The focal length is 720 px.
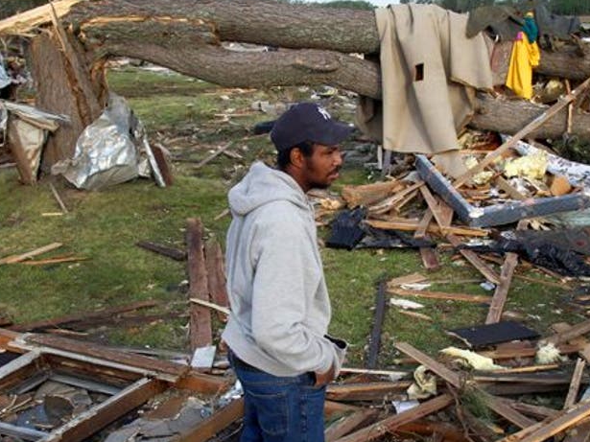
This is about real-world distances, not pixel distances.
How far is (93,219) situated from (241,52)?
3168 millimetres

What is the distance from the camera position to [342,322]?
242 inches

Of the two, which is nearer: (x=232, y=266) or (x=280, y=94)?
(x=232, y=266)

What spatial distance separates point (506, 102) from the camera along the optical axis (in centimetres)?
1056

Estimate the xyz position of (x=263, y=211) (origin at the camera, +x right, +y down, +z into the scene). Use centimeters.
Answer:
(-11, -3, 258)

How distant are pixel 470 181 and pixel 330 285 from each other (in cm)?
309

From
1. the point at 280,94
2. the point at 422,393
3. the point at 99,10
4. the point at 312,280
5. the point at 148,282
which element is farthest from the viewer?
the point at 280,94

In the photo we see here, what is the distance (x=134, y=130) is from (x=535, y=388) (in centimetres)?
731

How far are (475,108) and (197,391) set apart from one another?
22.7ft

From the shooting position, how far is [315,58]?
33.8 feet

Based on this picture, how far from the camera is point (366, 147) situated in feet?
41.3

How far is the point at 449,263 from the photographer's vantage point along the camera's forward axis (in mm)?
7383

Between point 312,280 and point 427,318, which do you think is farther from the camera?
point 427,318

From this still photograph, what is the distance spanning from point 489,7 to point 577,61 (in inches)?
64.1

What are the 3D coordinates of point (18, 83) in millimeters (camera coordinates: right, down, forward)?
(-4558, -2272, 12370)

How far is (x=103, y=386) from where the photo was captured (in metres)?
5.25

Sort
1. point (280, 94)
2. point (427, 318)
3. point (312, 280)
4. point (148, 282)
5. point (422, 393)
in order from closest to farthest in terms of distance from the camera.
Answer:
point (312, 280) < point (422, 393) < point (427, 318) < point (148, 282) < point (280, 94)

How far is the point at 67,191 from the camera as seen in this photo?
10136 mm

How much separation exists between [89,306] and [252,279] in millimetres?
4544

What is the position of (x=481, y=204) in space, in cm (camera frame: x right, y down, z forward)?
(227, -20, 863)

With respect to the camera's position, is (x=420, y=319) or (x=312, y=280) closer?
(x=312, y=280)

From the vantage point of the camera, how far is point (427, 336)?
5828 mm

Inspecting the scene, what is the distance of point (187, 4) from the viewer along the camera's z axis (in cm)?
994
